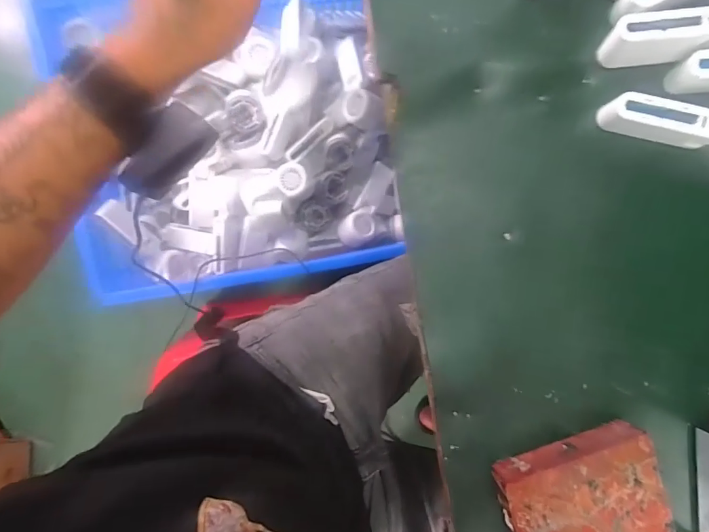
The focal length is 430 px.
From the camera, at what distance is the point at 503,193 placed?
15.11 inches

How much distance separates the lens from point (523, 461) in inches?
14.77

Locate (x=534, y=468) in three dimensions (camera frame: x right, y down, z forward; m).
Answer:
(0.162, 0.181, 0.361)

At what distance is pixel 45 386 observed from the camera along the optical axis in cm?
100.1

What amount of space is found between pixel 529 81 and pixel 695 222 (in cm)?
19.8

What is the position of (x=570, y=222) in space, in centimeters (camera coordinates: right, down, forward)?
(19.2, -3.7, 37.1)

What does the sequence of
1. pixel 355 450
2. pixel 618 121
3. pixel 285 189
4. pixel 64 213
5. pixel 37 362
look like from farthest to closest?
1. pixel 37 362
2. pixel 285 189
3. pixel 355 450
4. pixel 618 121
5. pixel 64 213

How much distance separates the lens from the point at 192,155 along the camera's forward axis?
1.090ft

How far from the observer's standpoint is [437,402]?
1.273 feet

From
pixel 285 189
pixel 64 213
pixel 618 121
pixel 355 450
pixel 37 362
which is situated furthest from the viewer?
pixel 37 362

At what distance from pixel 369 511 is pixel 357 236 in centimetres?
43.9

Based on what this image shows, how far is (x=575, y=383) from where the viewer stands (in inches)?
15.36

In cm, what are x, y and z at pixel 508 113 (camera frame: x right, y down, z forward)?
(13.9, -13.4, 38.7)

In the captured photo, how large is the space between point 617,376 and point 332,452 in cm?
30.7

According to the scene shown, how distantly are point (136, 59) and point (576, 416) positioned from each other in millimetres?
462

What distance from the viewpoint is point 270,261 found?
79.4 centimetres

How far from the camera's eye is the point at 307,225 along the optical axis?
804 millimetres

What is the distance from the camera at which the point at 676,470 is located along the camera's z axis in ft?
1.356

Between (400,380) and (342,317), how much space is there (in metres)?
0.113

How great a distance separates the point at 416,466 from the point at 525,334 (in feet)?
0.912

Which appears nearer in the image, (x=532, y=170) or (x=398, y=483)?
(x=532, y=170)

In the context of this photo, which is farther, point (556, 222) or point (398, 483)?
point (398, 483)

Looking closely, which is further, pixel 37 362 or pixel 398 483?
pixel 37 362
